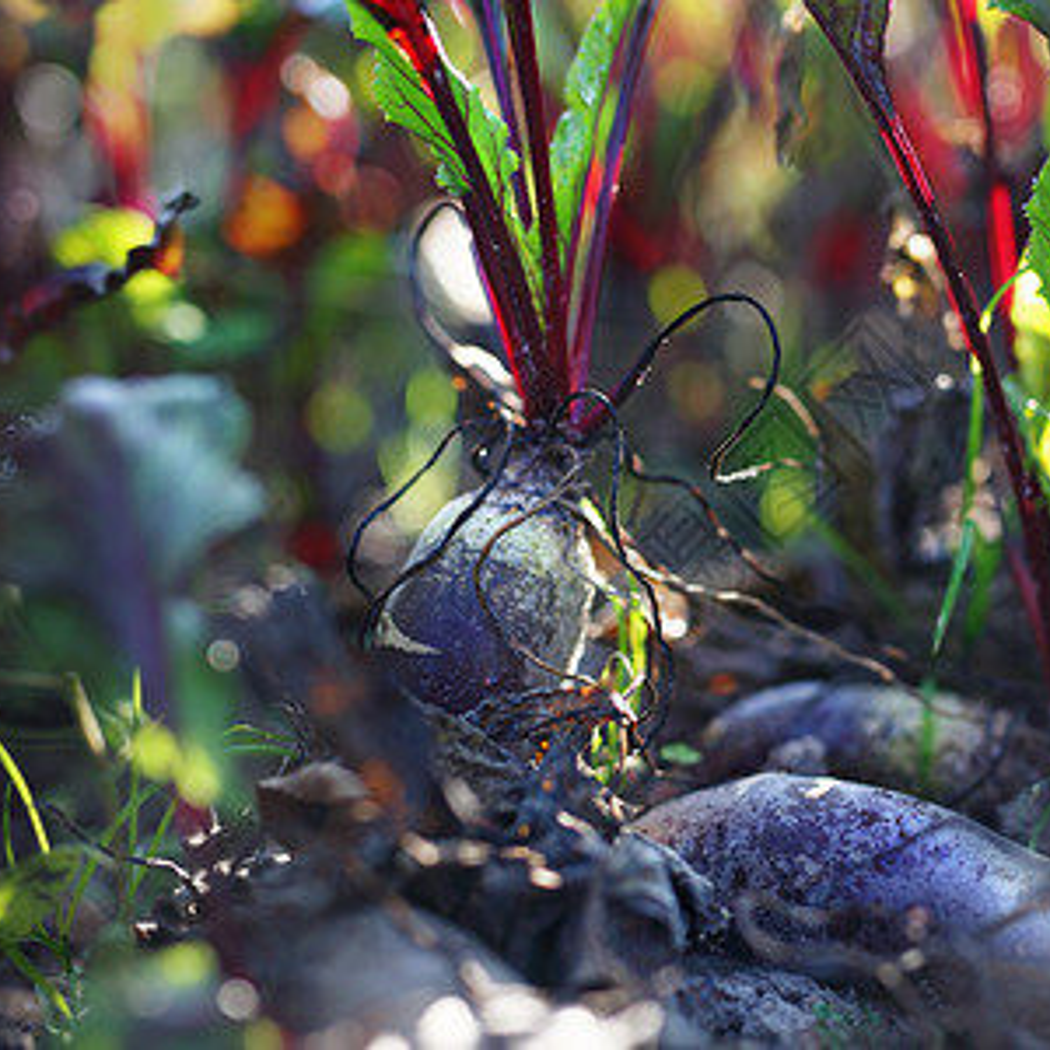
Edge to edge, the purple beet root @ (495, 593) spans 6 cm.
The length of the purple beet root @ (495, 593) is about 9 cm.
